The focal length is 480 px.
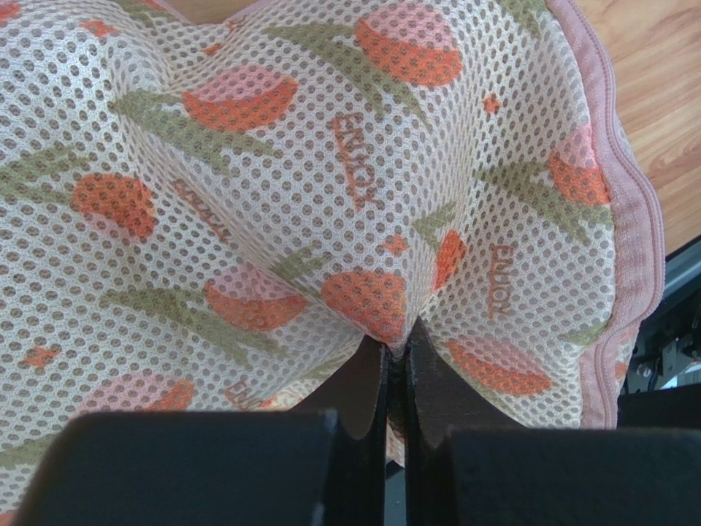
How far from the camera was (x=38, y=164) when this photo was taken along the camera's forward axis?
0.376ft

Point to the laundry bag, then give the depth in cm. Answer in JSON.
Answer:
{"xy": [255, 187], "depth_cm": 11.1}

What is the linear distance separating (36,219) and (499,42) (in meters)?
0.120

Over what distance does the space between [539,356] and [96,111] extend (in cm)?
13.5

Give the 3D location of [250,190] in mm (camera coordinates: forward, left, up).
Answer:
(111, 22, 17)

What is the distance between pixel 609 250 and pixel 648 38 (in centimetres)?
22.9

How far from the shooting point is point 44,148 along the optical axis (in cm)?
11.4

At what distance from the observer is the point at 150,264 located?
128 millimetres

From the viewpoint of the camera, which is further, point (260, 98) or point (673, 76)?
point (673, 76)

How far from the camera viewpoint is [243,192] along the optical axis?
111 millimetres

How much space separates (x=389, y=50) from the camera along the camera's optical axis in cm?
10.8

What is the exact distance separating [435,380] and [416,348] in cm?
1.9

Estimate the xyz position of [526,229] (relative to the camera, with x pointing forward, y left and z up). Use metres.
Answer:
(0.133, -0.051, 0.010)

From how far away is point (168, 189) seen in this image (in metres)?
0.120

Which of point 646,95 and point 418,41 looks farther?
point 646,95

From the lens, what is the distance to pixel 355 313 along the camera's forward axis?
0.114 meters

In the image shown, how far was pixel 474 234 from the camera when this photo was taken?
0.454ft

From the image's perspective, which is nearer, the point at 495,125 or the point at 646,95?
the point at 495,125
